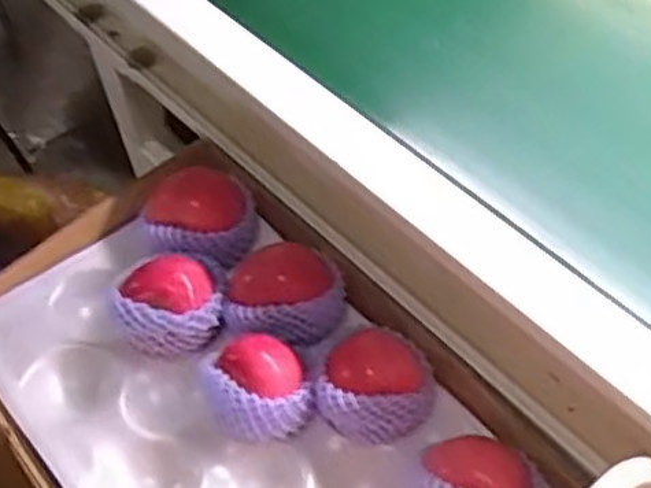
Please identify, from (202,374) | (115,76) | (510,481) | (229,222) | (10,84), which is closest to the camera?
(510,481)

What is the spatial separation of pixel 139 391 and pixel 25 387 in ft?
0.323

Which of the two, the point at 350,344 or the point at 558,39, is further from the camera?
the point at 558,39

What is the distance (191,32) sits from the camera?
1.013 meters

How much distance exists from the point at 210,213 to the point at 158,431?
0.654 ft

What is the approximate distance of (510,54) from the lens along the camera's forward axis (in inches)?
57.93

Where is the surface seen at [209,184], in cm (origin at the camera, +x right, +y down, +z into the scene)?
(-11.1, -5.7, 83.1)

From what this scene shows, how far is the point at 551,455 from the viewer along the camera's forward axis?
681mm

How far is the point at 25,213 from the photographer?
1208 mm

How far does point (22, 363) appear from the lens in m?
0.772

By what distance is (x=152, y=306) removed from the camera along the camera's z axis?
2.438ft

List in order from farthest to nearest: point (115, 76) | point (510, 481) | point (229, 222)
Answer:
point (115, 76)
point (229, 222)
point (510, 481)

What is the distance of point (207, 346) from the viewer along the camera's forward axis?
2.538 ft

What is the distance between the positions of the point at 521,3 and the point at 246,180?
27.02 inches

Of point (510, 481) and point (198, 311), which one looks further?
point (198, 311)

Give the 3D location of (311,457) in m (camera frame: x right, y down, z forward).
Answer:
(-0.012, 0.181, 0.739)

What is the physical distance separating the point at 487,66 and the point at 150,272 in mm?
874

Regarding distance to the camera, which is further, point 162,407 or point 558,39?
point 558,39

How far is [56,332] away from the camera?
794 mm

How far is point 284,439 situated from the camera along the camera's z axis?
715mm

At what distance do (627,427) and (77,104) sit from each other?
1.510 metres

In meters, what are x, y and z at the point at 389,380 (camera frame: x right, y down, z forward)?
(0.051, 0.108, 0.694)

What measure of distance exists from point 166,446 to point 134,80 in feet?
1.517
